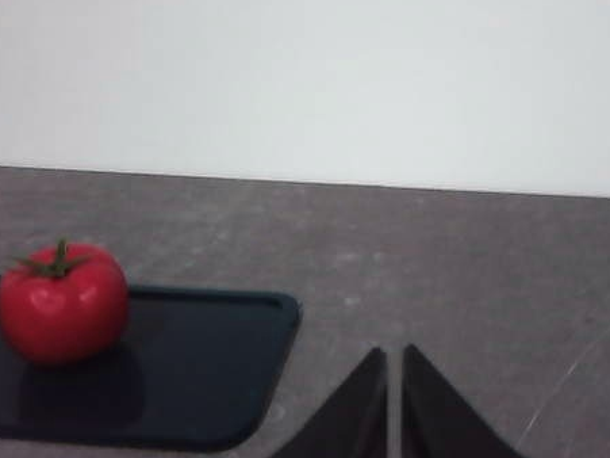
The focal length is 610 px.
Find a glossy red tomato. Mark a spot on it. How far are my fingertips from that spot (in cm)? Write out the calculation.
Where the fingertips would meet: pixel (395, 366), depth: about 12.3 cm
Glossy red tomato: pixel (62, 301), depth: about 36.1 cm
Forward = object depth - fingertip depth = 36.1 - 12.3 = 23.8 cm
Right of the fingertips: about -19.4 cm
Down from the fingertips: about 1.8 cm
Straight-line distance = sqrt(forward^2 + right^2 + down^2) = sqrt(23.8^2 + (-19.4)^2 + 1.8^2) = 30.8 cm
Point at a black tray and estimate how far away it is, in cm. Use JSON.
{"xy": [203, 370], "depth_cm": 39.4}
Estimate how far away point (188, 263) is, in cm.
53.4
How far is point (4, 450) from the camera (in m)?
0.330
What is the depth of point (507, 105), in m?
0.686
